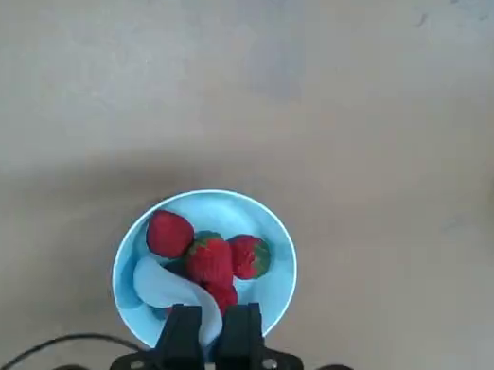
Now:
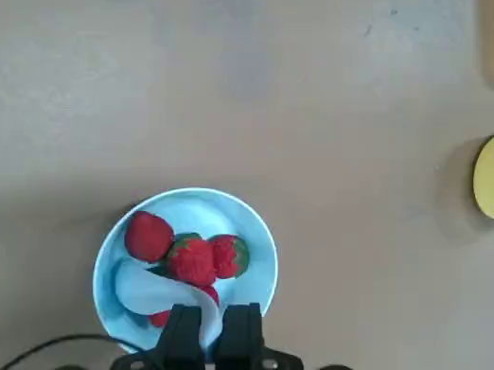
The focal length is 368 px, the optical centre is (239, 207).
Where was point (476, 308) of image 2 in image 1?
out of view
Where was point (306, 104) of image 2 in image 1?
[344, 102]
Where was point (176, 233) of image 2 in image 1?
[197, 231]
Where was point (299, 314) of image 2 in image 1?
[322, 318]
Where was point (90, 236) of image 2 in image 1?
[115, 227]
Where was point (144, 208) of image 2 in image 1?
[165, 206]
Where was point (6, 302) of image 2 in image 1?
[36, 283]
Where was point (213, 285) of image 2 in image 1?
[232, 284]
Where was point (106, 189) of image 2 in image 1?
[132, 183]
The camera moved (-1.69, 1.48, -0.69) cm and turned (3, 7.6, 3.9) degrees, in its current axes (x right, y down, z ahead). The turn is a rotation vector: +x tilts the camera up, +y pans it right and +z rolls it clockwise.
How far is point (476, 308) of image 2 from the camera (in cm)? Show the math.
Same point in image 1: out of view, so can't triangulate
Depth by eye ≈ 44.1 cm
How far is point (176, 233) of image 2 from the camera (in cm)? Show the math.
Same point in image 1: (197, 231)
Lens distortion: small
Without the rotation = (197, 231) rotated by (-3, -7.6, -3.9) degrees = (149, 256)
Shift in x = 149 - 176 = -27 px
Pixels from centre = 149 - 239 = -90 px
Depth = (focal length * move right - pixels from centre * move ahead) / shift = (368 * (-1.69) - (-90) * (-0.69)) / (-27) = (-621.92 - 62.1) / (-27) = -684.02 / (-27) = 25.3 cm
